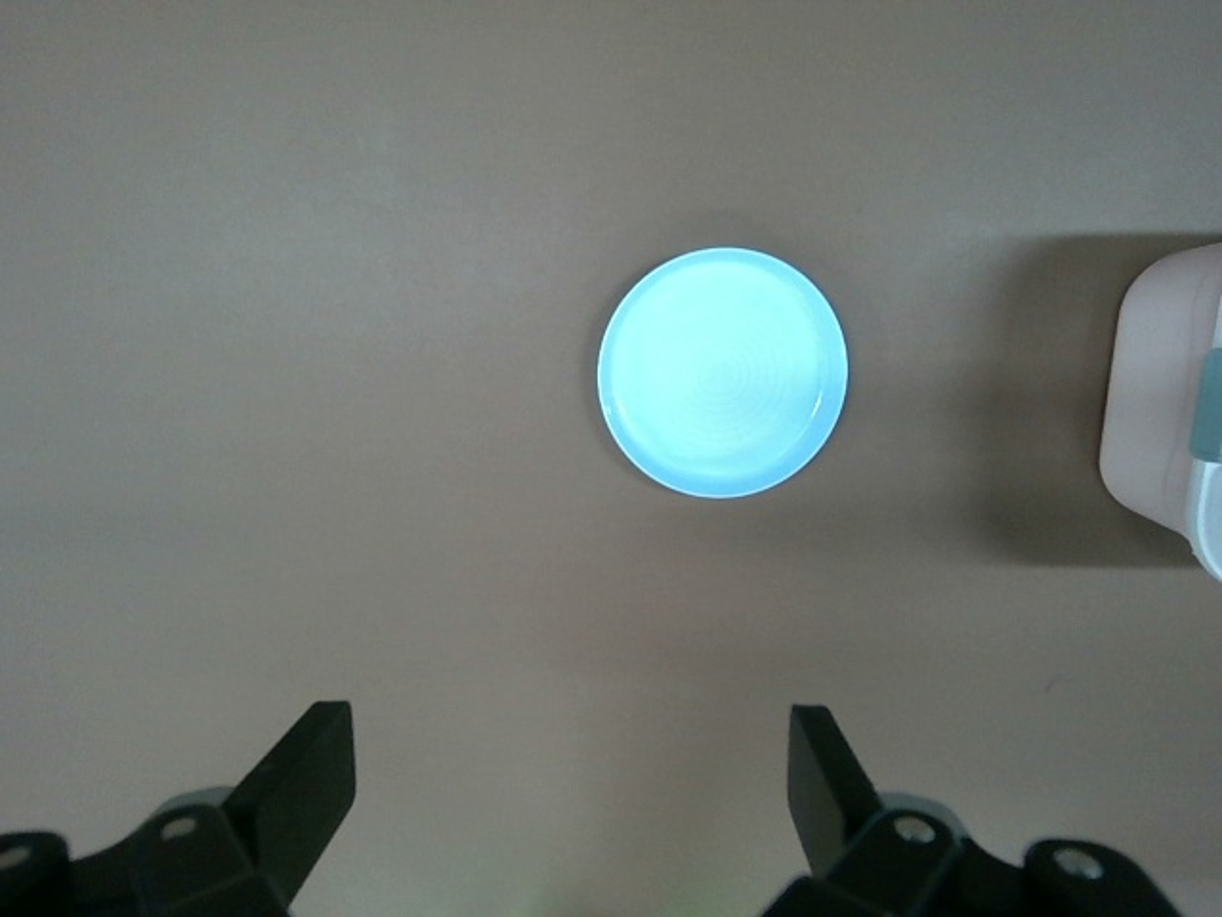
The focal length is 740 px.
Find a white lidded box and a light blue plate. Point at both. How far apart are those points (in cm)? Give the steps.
White lidded box: at (1165, 409), depth ~ 48.2 cm
Light blue plate: at (724, 373), depth ~ 56.7 cm
Difference across the image ~ 28.1 cm
Depth difference = 56.7 - 48.2 = 8.5 cm
Total distance = sqrt(difference across the image**2 + depth difference**2) = sqrt(28.1**2 + 8.5**2) = 29.4 cm
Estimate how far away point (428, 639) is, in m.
0.621
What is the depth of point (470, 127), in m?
0.540
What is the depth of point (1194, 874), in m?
0.653
